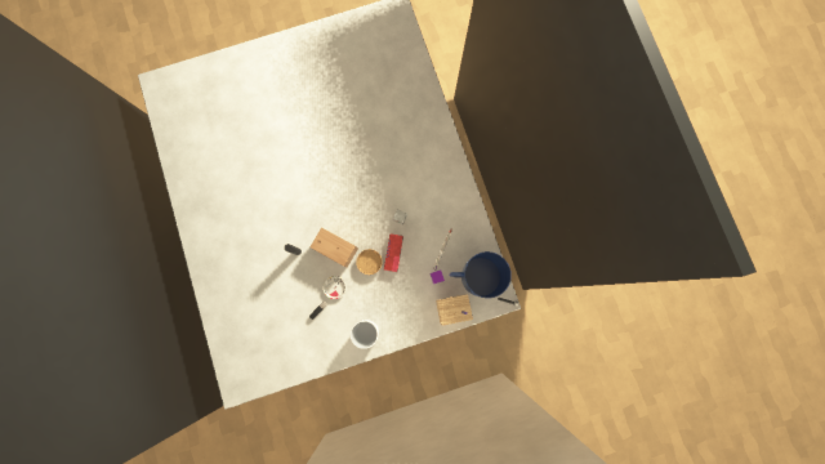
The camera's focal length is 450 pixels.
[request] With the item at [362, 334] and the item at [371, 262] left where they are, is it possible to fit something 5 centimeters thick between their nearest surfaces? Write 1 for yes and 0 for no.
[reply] 1
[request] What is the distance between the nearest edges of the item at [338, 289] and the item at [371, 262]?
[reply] 4 centimeters.
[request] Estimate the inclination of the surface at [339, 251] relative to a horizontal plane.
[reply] 0°.
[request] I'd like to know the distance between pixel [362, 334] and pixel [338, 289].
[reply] 12 centimeters.
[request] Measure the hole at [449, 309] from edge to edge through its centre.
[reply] 3 centimeters.
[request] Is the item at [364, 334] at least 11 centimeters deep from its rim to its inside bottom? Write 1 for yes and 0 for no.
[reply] 0
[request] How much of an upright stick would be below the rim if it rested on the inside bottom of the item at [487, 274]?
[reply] 10 centimeters.
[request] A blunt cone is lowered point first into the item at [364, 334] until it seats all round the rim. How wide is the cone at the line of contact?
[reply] 6 centimeters.
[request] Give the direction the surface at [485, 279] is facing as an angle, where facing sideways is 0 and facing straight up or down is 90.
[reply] 90°.
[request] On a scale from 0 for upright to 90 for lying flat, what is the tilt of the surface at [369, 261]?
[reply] 89°.
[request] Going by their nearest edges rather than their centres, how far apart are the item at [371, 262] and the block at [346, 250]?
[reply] 1 centimeter.
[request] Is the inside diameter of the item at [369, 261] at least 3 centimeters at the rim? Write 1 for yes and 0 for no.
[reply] 1
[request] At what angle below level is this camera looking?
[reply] 82°.
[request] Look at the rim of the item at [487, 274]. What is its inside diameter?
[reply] 10 centimeters.
